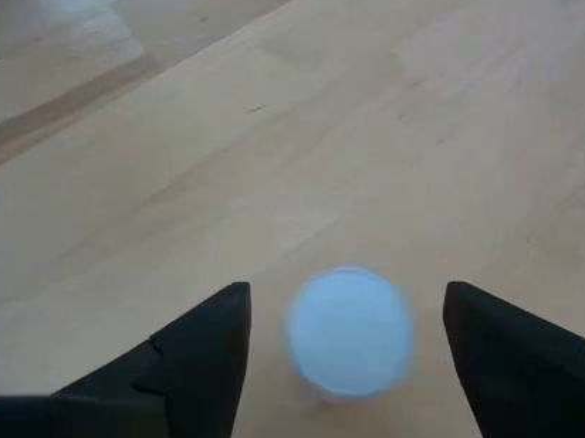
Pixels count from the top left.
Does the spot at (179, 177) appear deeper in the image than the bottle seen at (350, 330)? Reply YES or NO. YES
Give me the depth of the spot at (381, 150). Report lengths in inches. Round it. 7 in
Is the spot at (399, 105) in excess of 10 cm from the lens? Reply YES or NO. YES
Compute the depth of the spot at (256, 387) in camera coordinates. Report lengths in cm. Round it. 15 cm
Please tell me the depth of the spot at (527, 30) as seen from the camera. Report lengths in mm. 204 mm
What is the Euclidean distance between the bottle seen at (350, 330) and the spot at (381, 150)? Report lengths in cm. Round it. 10 cm
